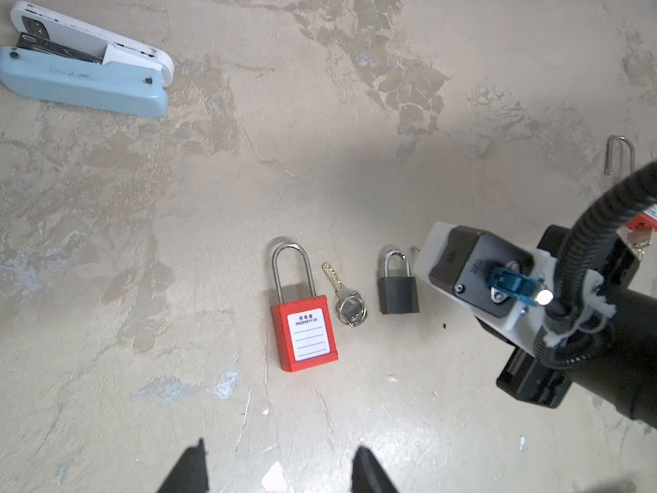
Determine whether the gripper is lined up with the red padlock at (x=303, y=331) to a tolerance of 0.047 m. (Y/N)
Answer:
N
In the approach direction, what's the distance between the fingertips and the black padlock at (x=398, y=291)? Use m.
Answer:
0.197 m
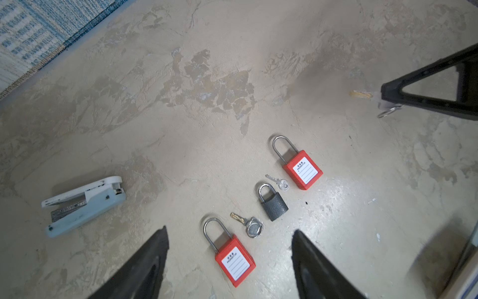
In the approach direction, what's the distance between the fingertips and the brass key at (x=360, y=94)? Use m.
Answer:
0.239 m
